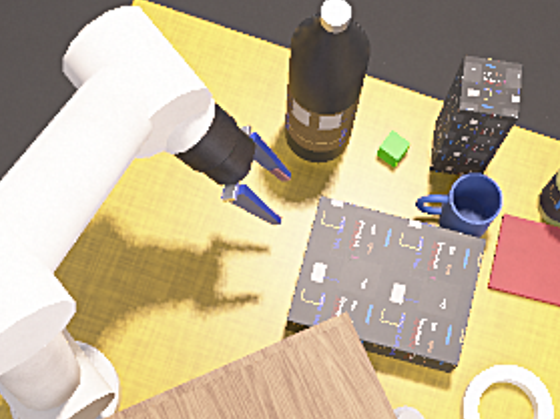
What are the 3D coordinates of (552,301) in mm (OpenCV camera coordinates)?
(349, 117, 1242)

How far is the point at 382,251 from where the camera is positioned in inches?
47.54

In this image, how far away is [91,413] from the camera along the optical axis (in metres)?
1.101

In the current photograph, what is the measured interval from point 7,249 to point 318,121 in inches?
20.90

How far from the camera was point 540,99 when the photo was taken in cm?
237.5

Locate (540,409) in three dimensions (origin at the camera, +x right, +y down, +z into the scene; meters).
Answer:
(0.320, 0.245, 1.184)

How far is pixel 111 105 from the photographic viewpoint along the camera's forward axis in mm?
879

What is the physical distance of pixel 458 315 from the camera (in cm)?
118.4

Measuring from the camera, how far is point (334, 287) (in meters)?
1.192

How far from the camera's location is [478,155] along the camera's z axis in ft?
4.038

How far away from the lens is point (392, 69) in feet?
7.840
